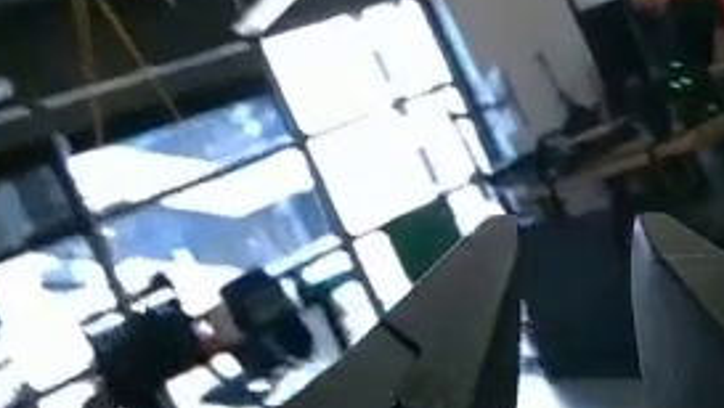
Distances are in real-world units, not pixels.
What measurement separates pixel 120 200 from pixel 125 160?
0.187 metres

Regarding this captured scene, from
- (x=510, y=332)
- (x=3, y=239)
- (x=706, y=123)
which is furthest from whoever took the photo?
(x=3, y=239)

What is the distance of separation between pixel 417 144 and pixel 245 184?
87.5cm

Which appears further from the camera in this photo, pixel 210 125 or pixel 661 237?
pixel 210 125

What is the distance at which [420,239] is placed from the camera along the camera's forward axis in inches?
170.62

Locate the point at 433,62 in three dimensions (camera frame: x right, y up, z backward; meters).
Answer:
(0.389, 0.757, -4.560)

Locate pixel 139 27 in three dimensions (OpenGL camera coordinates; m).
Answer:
(-1.061, 0.867, -4.366)

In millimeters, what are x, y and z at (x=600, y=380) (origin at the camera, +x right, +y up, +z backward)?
(723, -533, -2577)

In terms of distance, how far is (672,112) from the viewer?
273.3 cm

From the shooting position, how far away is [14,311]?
13.032ft

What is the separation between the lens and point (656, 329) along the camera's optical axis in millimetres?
93

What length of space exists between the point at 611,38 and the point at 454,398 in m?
3.612

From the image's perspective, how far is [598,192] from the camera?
290.4cm

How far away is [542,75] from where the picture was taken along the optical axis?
4.314m

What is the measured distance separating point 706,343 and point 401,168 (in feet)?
14.346

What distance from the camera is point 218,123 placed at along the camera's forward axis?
434.5 cm

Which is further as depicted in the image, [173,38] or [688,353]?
[173,38]

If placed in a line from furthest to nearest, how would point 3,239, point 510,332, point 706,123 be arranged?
point 3,239, point 706,123, point 510,332

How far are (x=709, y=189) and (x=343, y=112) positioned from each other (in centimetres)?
217.9

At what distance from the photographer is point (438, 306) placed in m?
0.080

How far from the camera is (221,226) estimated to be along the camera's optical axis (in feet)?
13.930

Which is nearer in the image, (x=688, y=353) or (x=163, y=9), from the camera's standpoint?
(x=688, y=353)

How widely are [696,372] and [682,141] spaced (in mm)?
2560
